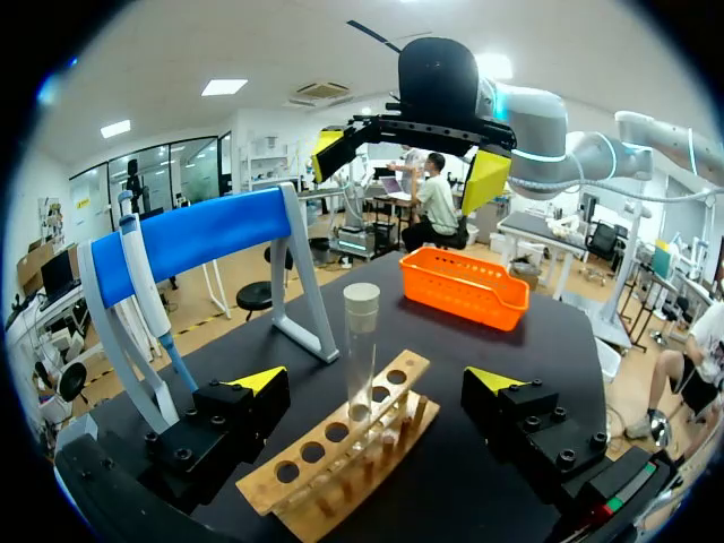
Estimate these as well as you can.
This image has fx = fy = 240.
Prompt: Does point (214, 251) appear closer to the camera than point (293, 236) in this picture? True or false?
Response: true

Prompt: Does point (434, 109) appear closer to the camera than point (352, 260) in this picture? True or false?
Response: true

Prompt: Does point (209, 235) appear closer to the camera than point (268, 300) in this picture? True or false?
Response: true

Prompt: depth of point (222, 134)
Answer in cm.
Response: 388.7 centimeters

